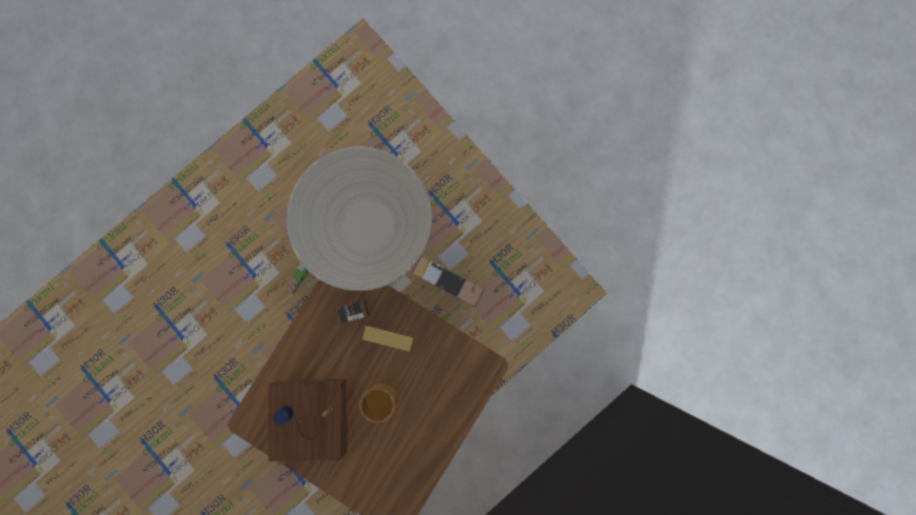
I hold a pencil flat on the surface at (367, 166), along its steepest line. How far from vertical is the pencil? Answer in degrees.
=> 33 deg.
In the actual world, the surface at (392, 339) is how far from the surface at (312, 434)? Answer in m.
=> 0.194 metres.
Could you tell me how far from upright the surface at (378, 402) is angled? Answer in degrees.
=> 90 deg.
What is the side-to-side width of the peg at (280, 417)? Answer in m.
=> 0.024 metres.
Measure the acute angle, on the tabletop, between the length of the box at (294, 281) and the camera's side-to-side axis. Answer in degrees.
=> 59 deg.
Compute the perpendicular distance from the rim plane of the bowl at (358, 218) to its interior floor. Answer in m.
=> 0.097 metres.
